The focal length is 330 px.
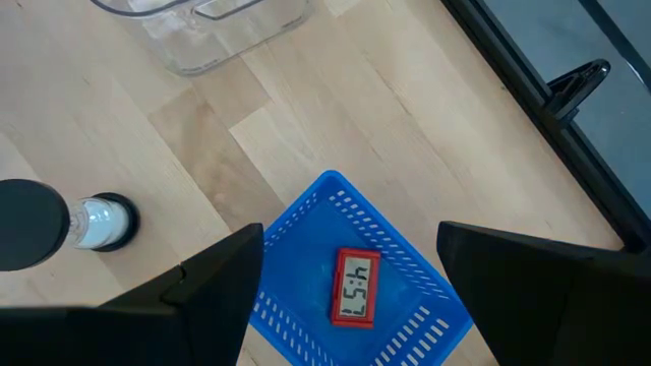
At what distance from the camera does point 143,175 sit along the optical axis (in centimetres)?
27.0

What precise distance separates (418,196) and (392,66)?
123mm

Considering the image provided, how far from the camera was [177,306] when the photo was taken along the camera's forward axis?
0.188 ft

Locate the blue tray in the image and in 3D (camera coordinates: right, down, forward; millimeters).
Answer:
(304,203), at (-14, 15, 239)

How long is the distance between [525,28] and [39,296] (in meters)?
0.508

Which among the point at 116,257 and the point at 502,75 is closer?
the point at 116,257

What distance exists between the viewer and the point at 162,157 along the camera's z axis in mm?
273

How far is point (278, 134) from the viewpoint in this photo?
0.288 metres

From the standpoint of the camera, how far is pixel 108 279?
25.8 centimetres

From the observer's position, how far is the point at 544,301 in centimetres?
6.3

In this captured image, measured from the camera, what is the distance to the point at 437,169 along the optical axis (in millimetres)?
305

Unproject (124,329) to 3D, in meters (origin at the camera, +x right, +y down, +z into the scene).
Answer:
(-0.027, 0.020, 0.044)

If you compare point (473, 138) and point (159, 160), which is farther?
point (473, 138)

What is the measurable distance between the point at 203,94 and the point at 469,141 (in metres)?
0.245

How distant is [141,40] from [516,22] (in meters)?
0.362

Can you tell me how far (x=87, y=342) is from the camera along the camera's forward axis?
38 mm

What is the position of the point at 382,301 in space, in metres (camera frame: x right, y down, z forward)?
(0.050, 0.103, 0.285)

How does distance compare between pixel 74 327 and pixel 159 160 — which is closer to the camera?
pixel 74 327
